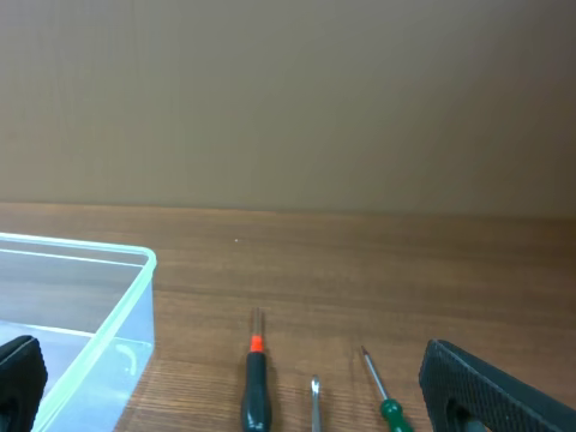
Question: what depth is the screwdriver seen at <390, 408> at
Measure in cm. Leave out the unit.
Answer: 29

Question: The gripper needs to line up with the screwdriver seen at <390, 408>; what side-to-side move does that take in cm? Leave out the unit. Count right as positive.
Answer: 12

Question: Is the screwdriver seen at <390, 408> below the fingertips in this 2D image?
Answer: yes

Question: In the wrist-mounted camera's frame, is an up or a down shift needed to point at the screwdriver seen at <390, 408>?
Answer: down

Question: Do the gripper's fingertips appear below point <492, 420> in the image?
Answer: no

